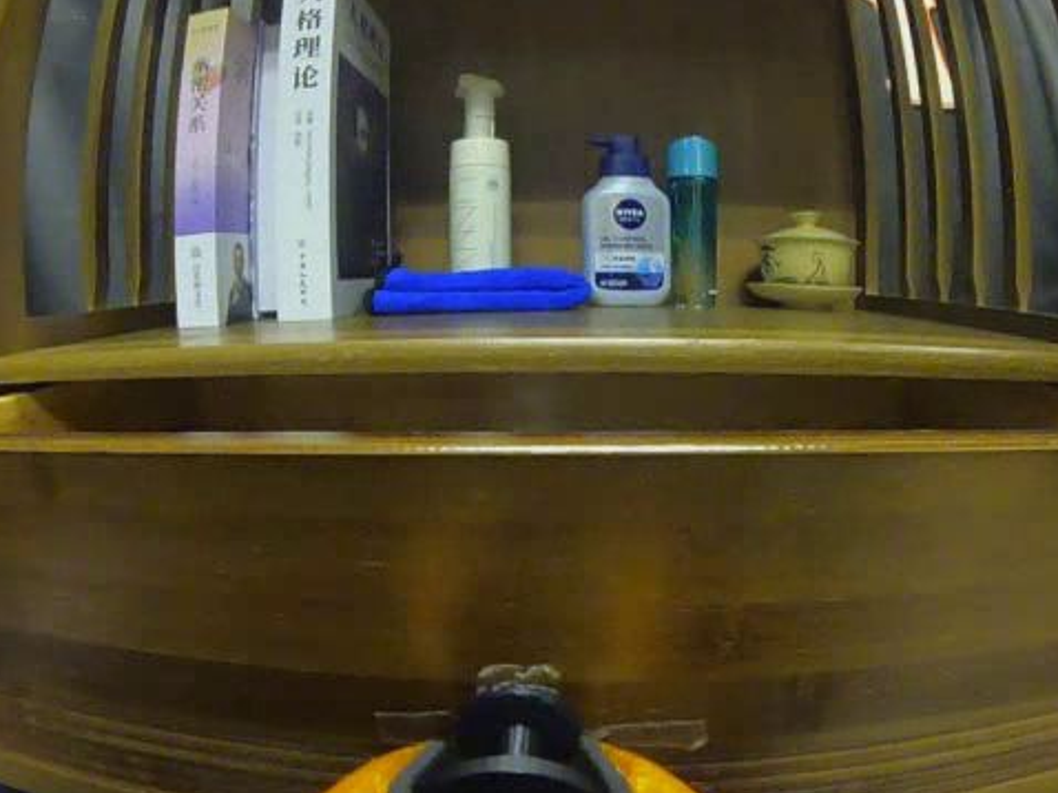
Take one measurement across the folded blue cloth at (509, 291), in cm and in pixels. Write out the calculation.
Real span ≈ 13.2 cm
Edges: (375, 291), (592, 291)
Span in pixels = 592 − 375 = 217 px
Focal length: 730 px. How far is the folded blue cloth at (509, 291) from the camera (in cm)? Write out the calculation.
Depth = focal length × real span / span in pixels = 730 × 13.2 / 217 = 44.4 cm
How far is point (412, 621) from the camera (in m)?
0.147
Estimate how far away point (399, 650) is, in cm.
14.8
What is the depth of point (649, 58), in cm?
51.5
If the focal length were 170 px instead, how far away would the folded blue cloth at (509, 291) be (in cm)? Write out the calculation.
Depth = focal length × real span / span in pixels = 170 × 13.2 / 217 = 10.3 cm
